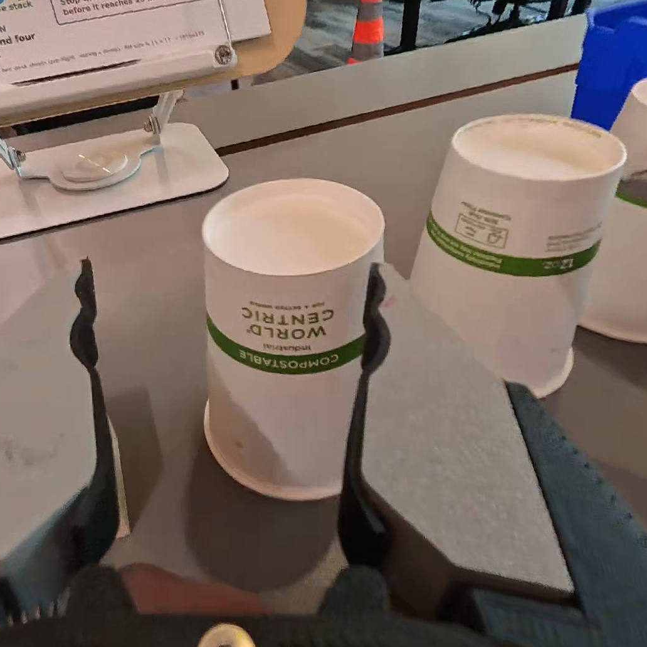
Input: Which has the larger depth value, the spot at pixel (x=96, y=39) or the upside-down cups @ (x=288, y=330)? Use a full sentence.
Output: Between the spot at pixel (x=96, y=39) and the upside-down cups @ (x=288, y=330), the one lying at greater depth is the spot at pixel (x=96, y=39).
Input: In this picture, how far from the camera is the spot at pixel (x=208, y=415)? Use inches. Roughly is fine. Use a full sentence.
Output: The depth of the spot at pixel (x=208, y=415) is 9 in.
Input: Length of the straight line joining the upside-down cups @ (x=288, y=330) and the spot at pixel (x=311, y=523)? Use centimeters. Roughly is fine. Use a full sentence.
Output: The upside-down cups @ (x=288, y=330) and the spot at pixel (x=311, y=523) are 9 cm apart.
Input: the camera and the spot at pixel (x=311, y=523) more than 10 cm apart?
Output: Yes
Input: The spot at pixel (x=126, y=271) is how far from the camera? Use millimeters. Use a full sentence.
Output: The spot at pixel (x=126, y=271) lies at roughly 333 mm from the camera.
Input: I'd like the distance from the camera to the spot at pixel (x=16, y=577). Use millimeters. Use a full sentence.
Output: In camera coordinates, the spot at pixel (x=16, y=577) has a depth of 57 mm.
